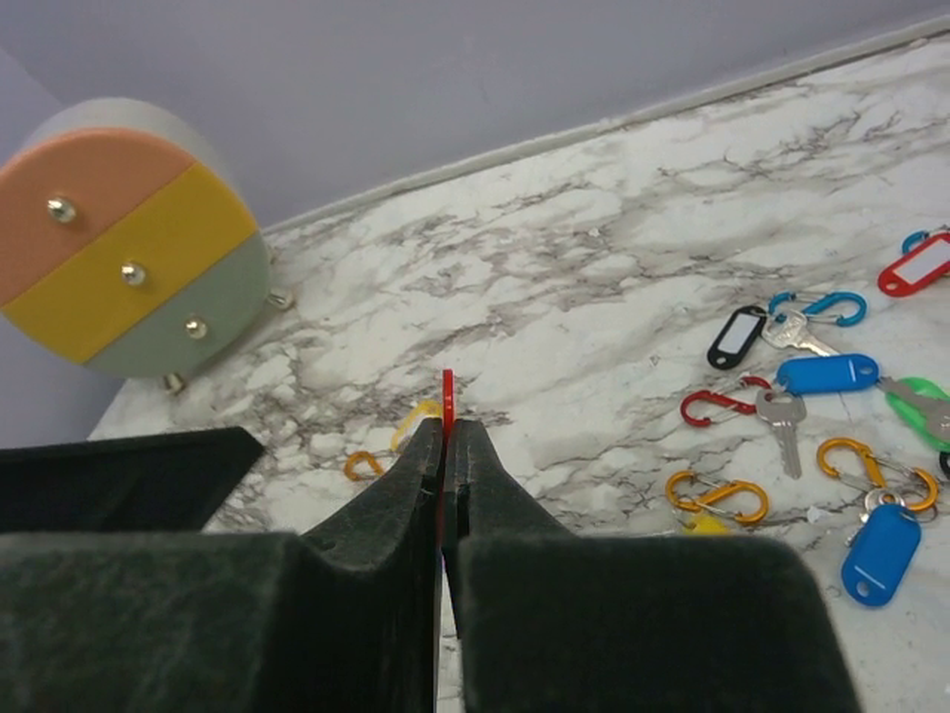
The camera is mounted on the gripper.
Q: Along the image's horizontal, which way should someone push the red carabiner located at (x=710, y=397) to move it toward the red tag located at (x=925, y=263), right or left?
A: right
Q: Cropping slivers off the image's lower edge, which object is lost sooner, the blue tag located at (x=879, y=557) or the red tag located at (x=925, y=263)?
A: the blue tag
Q: Scanning this photo from top to bottom, which do you reach first, the orange carabiner located at (x=736, y=486) or the red tag located at (x=925, y=263)?
A: the red tag
Q: If I want to set a napkin beside the orange carabiner located at (x=736, y=486) on the side facing the red tag located at (x=925, y=263), which side of the orange carabiner located at (x=736, y=486) is that in the image, right or left?
A: right
Q: If a wiper moved rightward across the whole photo, which would it pass later, the blue tag located at (x=879, y=557) or the yellow tag located at (x=698, y=520)?
A: the blue tag
Q: Placing cropped thumbnails of the blue tag located at (x=879, y=557) and the red carabiner located at (x=710, y=397) side by side in their original left-to-right order, which would be at the left end, the blue tag located at (x=879, y=557) or the red carabiner located at (x=710, y=397)?
A: the red carabiner
